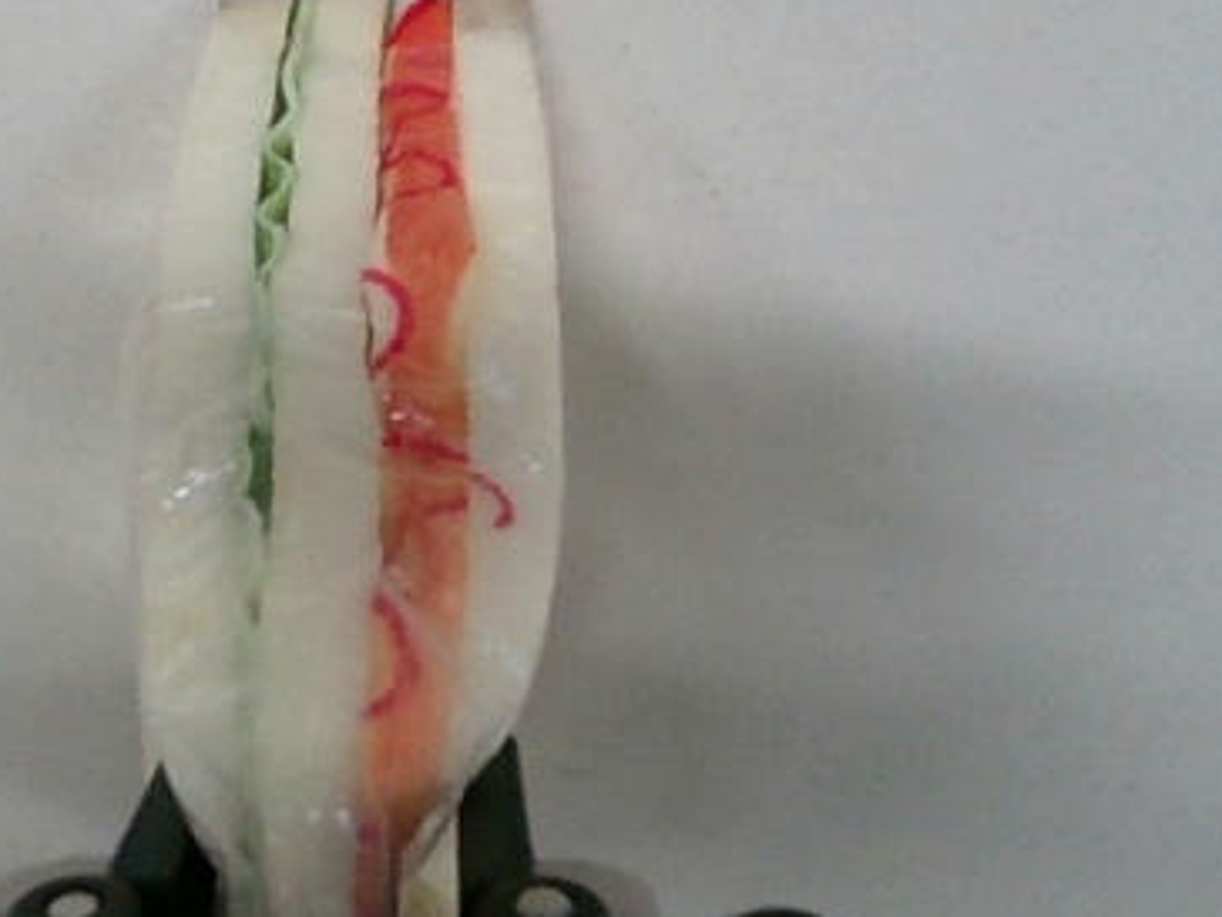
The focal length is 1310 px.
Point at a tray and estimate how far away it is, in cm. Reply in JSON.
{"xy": [975, 233], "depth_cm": 20.7}
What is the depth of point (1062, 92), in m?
0.202
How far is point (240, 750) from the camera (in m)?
0.131
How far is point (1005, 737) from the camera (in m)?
0.228
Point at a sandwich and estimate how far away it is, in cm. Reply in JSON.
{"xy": [350, 471], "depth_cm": 13.7}
